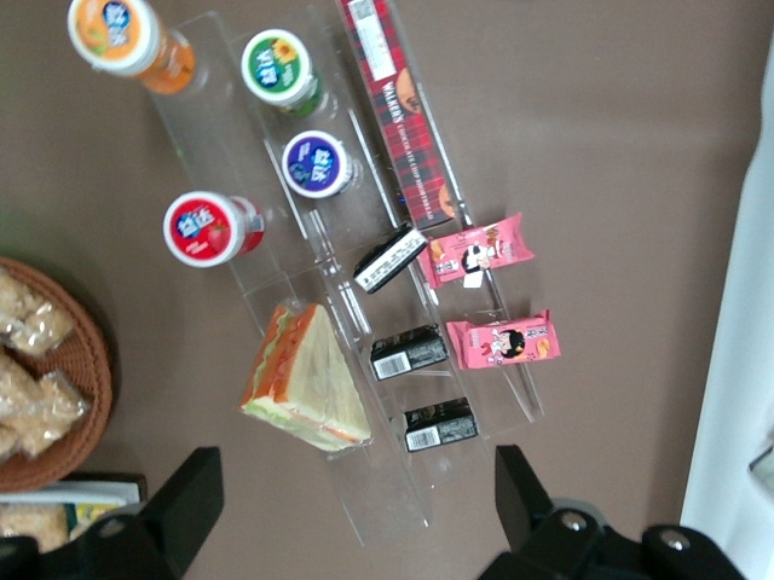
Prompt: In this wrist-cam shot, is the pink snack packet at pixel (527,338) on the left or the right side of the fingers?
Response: The pink snack packet at pixel (527,338)? right.

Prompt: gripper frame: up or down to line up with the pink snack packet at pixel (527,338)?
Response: It's down.

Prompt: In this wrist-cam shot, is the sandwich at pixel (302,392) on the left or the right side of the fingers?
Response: The sandwich at pixel (302,392)? left.

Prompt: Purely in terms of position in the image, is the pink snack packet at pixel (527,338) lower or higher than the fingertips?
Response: In the image, the pink snack packet at pixel (527,338) appears higher than the fingertips.

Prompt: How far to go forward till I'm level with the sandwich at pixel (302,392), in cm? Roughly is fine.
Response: Approx. 19 cm.

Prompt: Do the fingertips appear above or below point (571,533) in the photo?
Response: The fingertips appear above point (571,533) in the photo.

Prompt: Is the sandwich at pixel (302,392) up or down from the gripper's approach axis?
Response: It's down.

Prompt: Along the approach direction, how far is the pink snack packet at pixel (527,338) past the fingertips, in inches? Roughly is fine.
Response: Around 14 in to go.

